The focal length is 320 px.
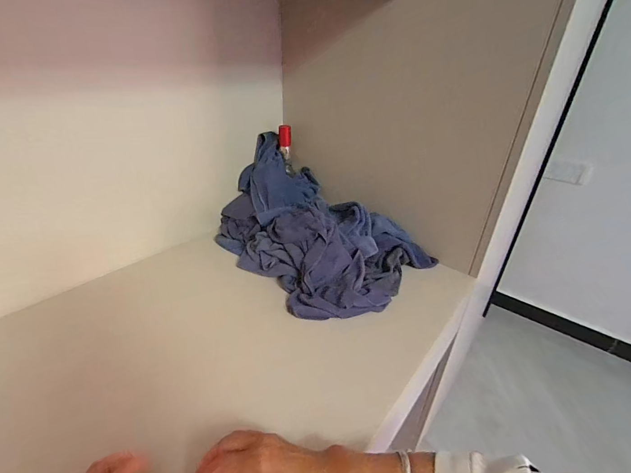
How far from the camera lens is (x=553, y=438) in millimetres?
1236

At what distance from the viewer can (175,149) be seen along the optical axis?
2.605 ft

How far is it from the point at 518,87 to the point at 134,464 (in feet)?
2.515

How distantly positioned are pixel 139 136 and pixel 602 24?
44.18 inches

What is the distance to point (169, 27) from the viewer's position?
692mm

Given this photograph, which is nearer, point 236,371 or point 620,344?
point 236,371

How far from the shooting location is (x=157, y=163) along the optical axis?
77.5 cm

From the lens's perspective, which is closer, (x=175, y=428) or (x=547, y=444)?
(x=175, y=428)

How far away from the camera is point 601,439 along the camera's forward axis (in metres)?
1.158

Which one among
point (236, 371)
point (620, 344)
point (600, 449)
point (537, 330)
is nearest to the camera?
point (236, 371)

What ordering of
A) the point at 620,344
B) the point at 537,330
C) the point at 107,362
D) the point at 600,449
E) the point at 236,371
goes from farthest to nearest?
1. the point at 537,330
2. the point at 620,344
3. the point at 600,449
4. the point at 236,371
5. the point at 107,362

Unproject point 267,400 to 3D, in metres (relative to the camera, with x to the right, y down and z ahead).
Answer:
(-0.118, 0.405, 0.801)

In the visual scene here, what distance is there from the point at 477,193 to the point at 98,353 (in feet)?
2.856

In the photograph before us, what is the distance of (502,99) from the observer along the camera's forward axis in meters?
0.603

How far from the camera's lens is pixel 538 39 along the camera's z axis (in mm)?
524

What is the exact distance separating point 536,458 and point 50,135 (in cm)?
182.3

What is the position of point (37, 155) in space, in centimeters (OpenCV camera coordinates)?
(-52.8, -15.4, 61.5)

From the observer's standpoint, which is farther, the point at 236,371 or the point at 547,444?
the point at 547,444

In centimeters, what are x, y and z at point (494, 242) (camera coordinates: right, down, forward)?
(77.0, 2.5, 139.4)

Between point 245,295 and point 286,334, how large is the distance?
151mm

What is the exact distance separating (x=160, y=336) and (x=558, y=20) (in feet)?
3.118

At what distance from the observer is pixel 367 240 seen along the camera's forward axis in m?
0.684

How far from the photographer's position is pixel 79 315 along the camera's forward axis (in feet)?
2.130
